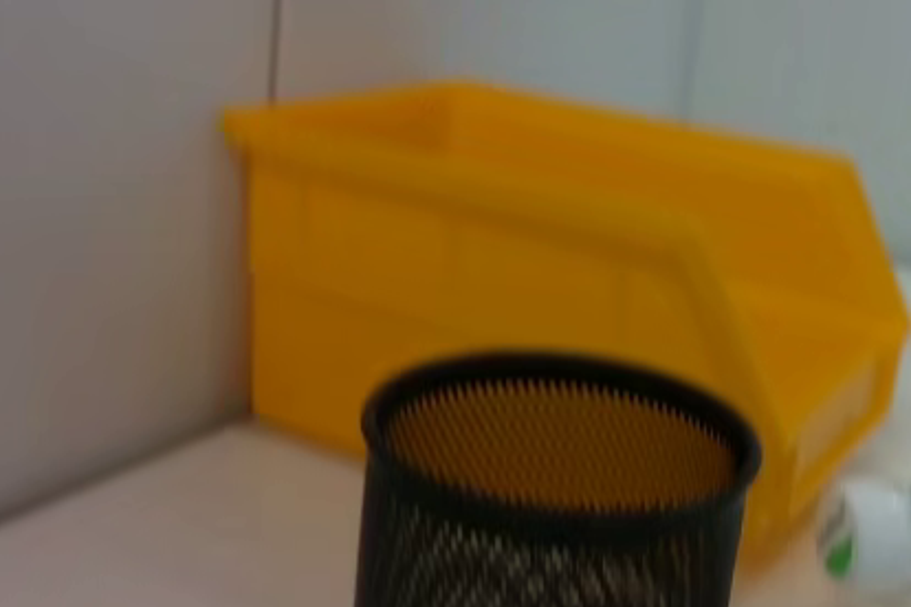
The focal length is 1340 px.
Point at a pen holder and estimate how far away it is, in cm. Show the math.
Location: (549, 592)
Endpoints: (359, 554), (732, 575)
Span in the image = sqrt((732 - 359)^2 + (575 - 554)^2) = 374 px
True span ≈ 7.4 cm
Distance from the camera = focal length * true span / span in the image = 1340 * 7.4 / 374 = 26.5 cm
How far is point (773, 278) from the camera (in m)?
0.509
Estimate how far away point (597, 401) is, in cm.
31.2
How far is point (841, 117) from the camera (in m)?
0.823
